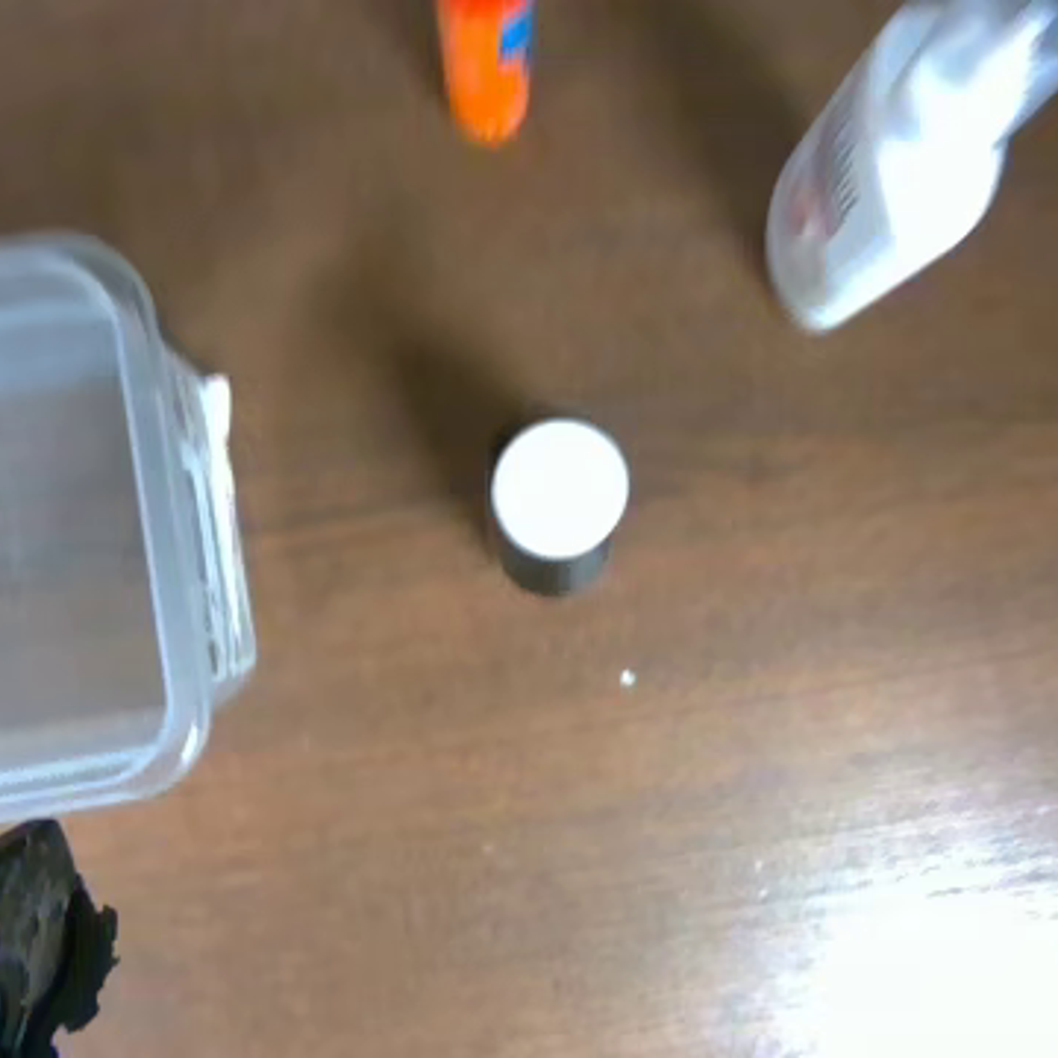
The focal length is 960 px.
Query: Which lies at a shorter distance from the camera: the white round cap or the orange bottle at pixel (501, 48)?
1: the white round cap 2: the orange bottle
Result: 1
Query: Estimate depth: the white lotion bottle at pixel (891, 171).
1: 0.123m 2: 0.232m
Result: 2
Query: Can I get the width of the white round cap?
1: 0.030m 2: 0.123m 3: 0.249m 4: 0.060m
Result: 1
Query: Distance, the white round cap at pixel (559, 474) to the orange bottle at pixel (501, 48)?
1: 0.139m 2: 0.082m 3: 0.048m
Result: 1
